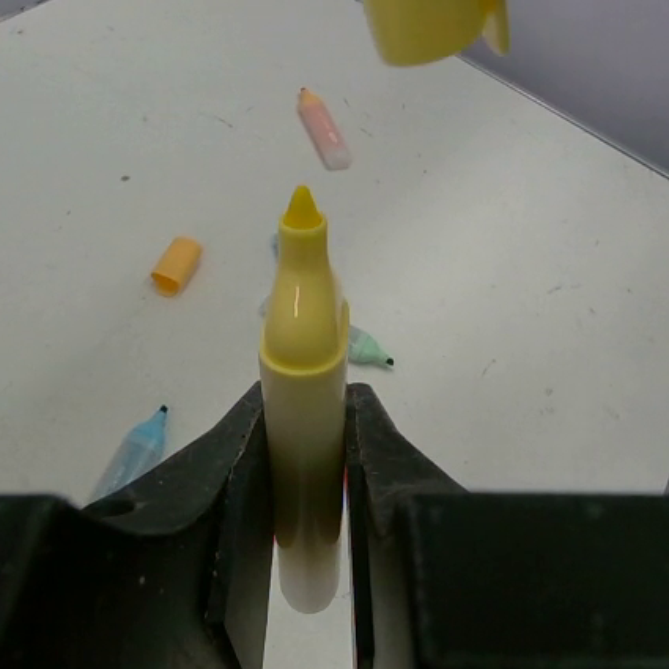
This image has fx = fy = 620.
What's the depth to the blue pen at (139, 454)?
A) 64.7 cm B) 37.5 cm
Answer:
B) 37.5 cm
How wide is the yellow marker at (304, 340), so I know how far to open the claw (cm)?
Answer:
1.4 cm
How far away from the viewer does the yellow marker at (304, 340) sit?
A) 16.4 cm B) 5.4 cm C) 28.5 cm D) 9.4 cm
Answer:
D) 9.4 cm
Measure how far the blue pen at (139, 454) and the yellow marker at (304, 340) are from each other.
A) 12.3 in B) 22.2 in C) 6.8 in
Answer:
A) 12.3 in
